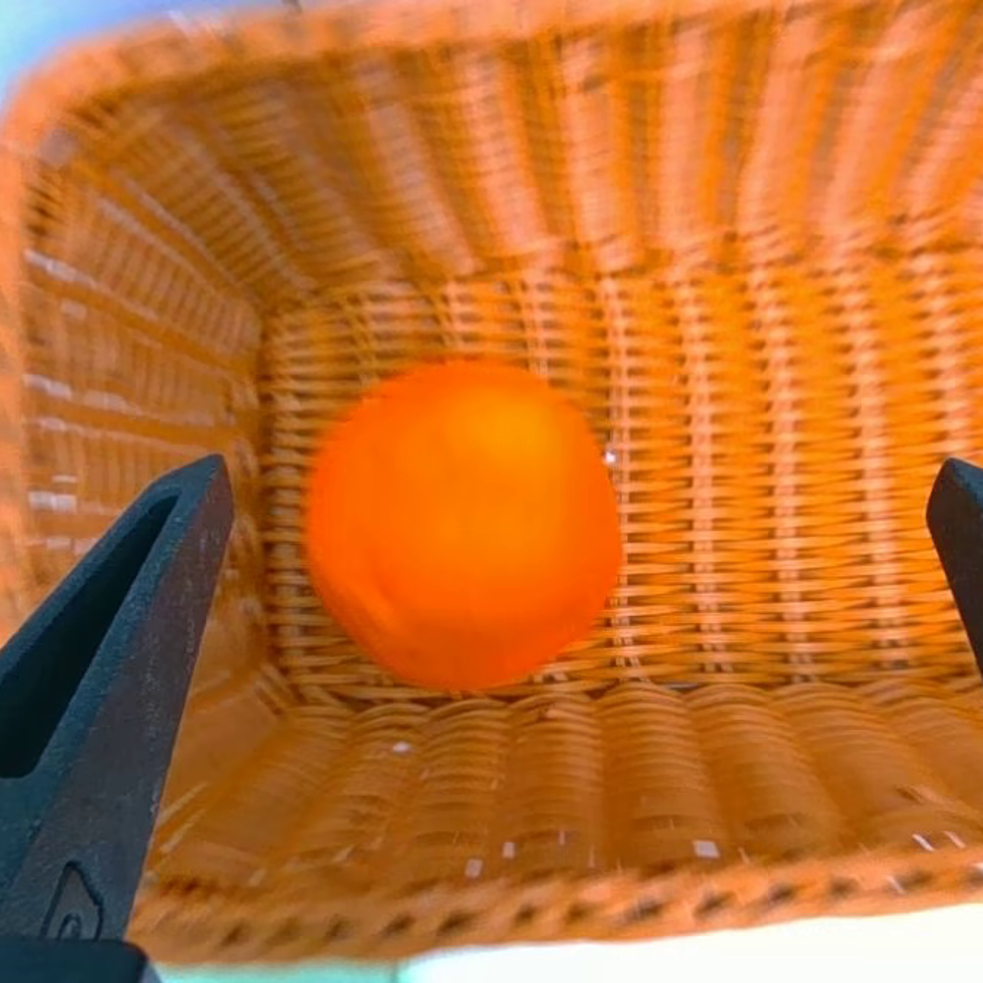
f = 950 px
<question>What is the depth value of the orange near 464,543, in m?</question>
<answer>0.199 meters</answer>
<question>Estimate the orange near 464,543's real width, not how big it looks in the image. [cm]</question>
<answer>7.1 centimeters</answer>
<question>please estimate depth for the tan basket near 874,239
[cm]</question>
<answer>26.7 centimeters</answer>
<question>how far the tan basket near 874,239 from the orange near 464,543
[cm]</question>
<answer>15.7 centimeters</answer>
